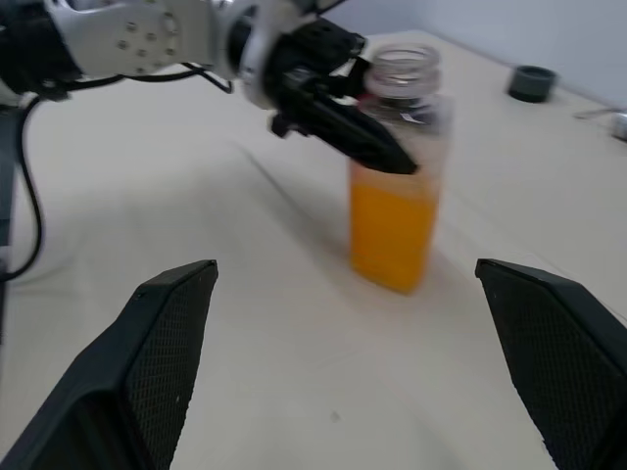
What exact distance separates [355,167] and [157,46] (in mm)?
150

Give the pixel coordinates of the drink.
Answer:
(390, 227)

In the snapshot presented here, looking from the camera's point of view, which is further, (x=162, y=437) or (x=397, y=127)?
(x=397, y=127)

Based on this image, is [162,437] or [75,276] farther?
[75,276]

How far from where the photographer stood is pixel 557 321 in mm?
70

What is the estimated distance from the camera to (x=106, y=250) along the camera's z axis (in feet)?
1.038

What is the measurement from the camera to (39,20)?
227mm

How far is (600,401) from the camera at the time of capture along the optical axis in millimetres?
60

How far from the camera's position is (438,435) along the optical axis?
0.686 feet

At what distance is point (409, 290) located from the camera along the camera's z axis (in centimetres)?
29.1

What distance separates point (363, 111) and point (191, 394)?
0.202 m

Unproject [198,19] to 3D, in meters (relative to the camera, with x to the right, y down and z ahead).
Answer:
(-0.071, -0.139, 0.247)

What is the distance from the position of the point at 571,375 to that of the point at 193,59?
0.275m

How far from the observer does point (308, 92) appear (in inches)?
8.82

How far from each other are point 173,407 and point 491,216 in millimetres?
359

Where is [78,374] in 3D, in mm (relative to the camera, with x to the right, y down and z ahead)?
(-35, 21, 58)

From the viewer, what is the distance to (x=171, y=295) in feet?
0.243

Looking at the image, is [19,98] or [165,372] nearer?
[165,372]
